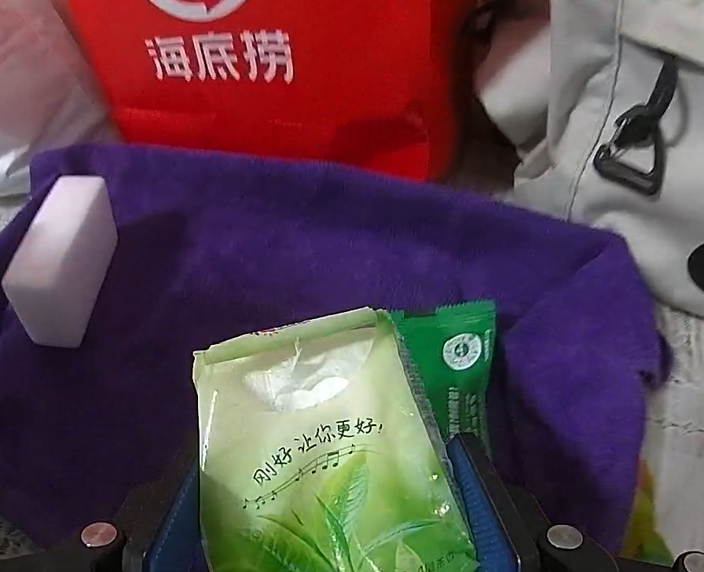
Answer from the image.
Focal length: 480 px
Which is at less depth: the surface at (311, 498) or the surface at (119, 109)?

the surface at (311, 498)

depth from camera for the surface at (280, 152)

~26.0 cm

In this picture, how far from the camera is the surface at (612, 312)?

~17.9 cm

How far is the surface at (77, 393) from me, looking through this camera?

~19.8 cm

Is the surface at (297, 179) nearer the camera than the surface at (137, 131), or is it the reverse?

the surface at (297, 179)

